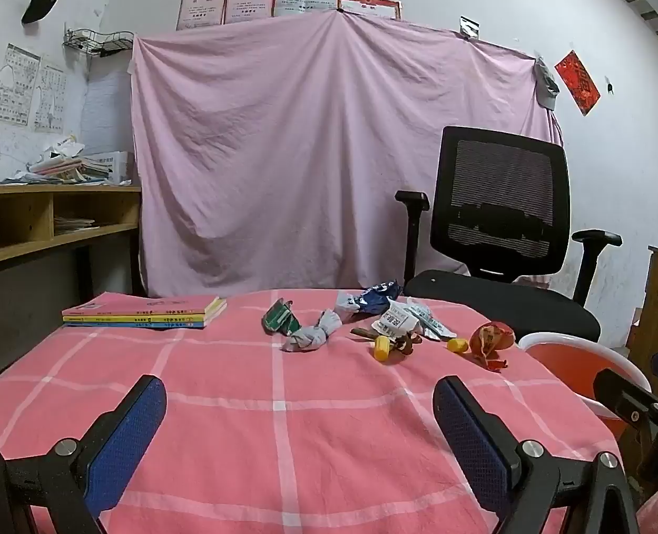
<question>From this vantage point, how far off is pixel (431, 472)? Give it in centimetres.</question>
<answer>approximately 16.3 centimetres</answer>
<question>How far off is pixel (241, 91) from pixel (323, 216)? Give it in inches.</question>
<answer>approximately 22.7 inches</answer>
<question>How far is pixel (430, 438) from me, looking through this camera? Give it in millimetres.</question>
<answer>approximately 195 millimetres</answer>
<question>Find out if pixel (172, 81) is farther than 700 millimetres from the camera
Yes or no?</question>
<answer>yes</answer>
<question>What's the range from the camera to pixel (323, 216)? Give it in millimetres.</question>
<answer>approximately 1167 millimetres</answer>
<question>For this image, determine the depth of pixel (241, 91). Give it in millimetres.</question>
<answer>approximately 1057 millimetres</answer>
